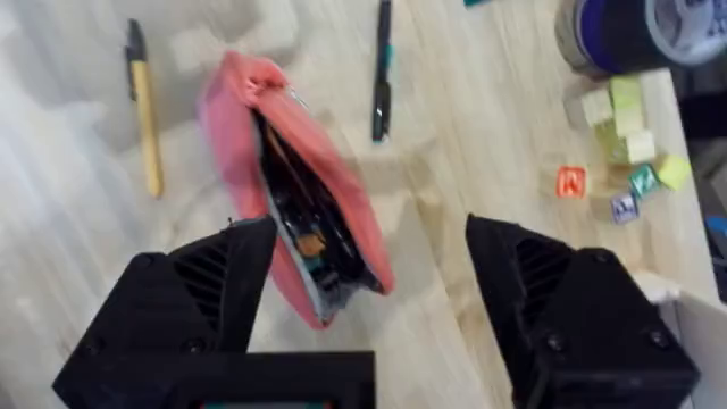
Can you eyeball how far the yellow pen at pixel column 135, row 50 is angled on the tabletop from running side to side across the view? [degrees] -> 87
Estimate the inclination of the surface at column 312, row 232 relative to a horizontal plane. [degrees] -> 6
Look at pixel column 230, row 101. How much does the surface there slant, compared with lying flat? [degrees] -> 61
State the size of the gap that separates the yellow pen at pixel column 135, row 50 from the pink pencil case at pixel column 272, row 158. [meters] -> 0.035
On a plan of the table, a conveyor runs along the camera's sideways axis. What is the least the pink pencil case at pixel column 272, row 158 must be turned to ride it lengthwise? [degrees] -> 66
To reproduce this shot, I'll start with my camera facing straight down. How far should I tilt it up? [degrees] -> 13
